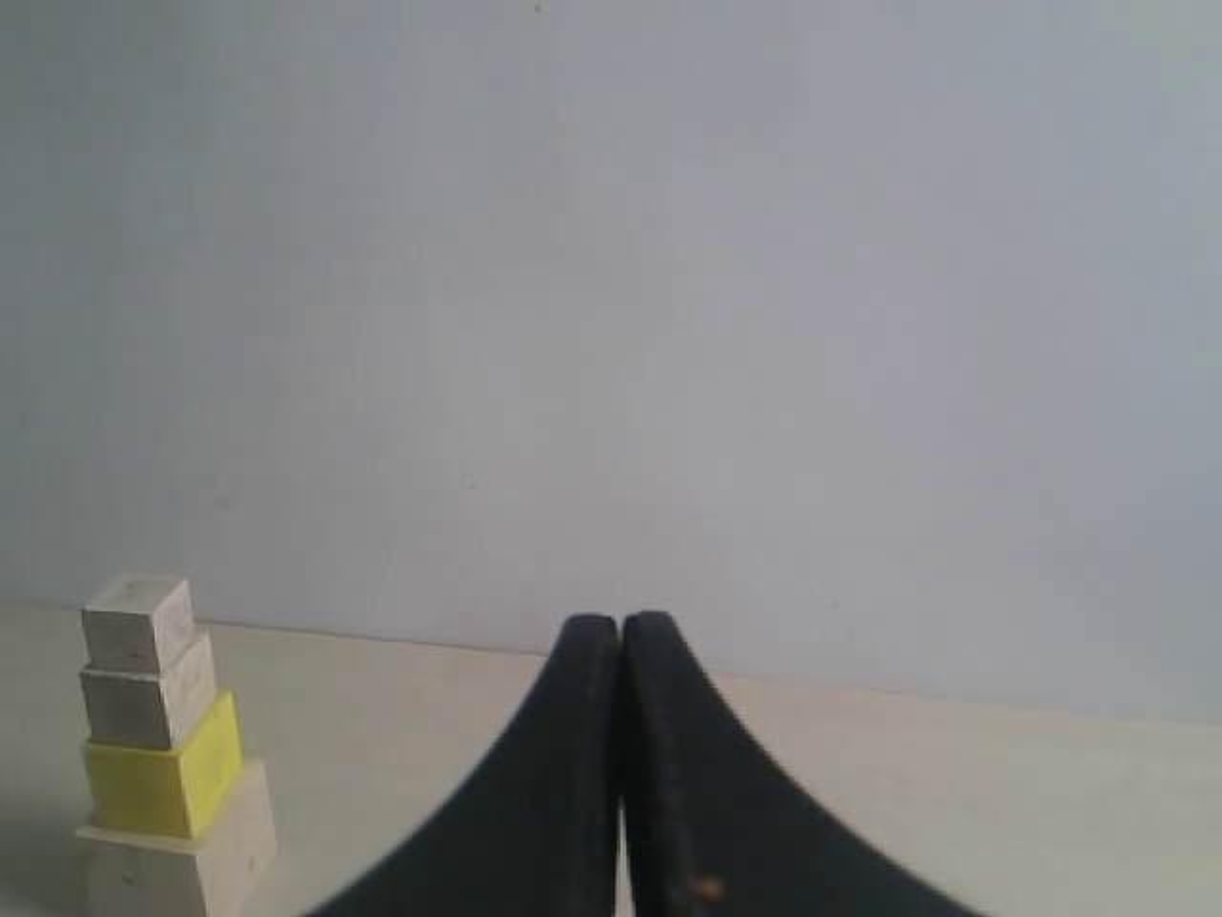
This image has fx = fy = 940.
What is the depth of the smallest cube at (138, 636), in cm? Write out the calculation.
True size ≈ 5.2 cm
Edge pixels: (138, 575), (138, 671)
Size in the image = 671 - 575 = 96 px
Distance from the camera = focal length · true size / size in the image = 940 · 5.2 / 96 = 50.9 cm
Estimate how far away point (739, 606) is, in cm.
78.5
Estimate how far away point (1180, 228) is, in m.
0.622
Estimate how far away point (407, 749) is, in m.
0.737
